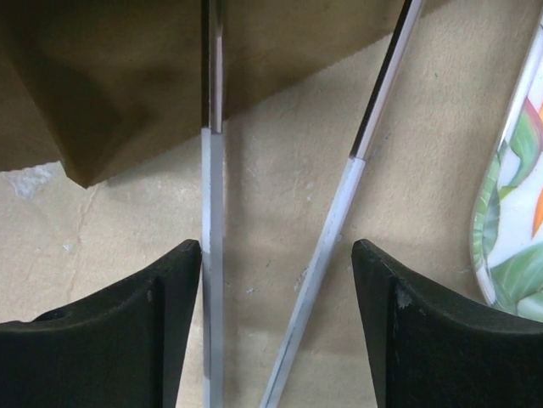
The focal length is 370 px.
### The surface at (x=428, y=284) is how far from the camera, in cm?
9.7 centimeters

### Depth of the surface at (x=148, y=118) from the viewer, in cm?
15.7 centimeters

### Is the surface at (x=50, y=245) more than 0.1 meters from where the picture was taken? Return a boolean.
true

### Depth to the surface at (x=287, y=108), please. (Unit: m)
0.151 meters

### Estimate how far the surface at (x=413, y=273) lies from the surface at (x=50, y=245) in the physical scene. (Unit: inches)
6.1 inches

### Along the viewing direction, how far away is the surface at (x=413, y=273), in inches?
4.2 inches

